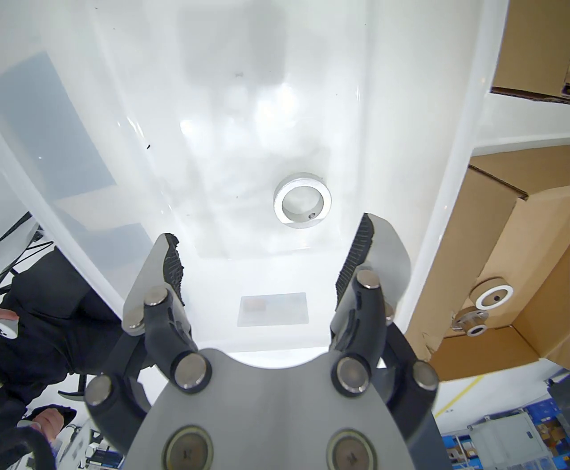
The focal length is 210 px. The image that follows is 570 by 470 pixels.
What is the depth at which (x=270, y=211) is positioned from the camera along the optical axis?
0.676ft

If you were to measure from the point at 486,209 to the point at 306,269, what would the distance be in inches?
6.75

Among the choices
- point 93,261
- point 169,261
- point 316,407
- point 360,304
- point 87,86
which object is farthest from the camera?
point 87,86

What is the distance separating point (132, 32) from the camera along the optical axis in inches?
5.10

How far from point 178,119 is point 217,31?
0.211 ft

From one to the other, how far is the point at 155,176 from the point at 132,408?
0.564 feet

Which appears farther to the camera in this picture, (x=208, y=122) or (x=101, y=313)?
(x=101, y=313)

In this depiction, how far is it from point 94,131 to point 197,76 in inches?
3.75

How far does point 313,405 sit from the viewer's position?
5.2 cm

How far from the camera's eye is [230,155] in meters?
0.176

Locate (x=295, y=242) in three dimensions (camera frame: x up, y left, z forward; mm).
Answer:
(-17, -22, 228)

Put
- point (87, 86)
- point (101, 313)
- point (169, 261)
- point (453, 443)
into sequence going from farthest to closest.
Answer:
point (453, 443) > point (101, 313) > point (87, 86) > point (169, 261)

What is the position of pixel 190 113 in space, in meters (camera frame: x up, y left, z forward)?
(0.085, 0.063, 0.158)

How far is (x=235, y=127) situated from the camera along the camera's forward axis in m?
0.163

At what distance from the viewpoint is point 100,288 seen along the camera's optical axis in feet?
0.423

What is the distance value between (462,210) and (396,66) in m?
0.126

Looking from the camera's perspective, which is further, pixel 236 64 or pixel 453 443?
pixel 453 443

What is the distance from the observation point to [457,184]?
173 millimetres

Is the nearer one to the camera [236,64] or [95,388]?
[95,388]

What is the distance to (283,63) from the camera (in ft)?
0.458

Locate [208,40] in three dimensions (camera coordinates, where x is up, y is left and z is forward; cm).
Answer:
(12.1, 4.2, 13.3)

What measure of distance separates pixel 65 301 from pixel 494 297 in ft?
3.557

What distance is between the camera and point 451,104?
14.9cm
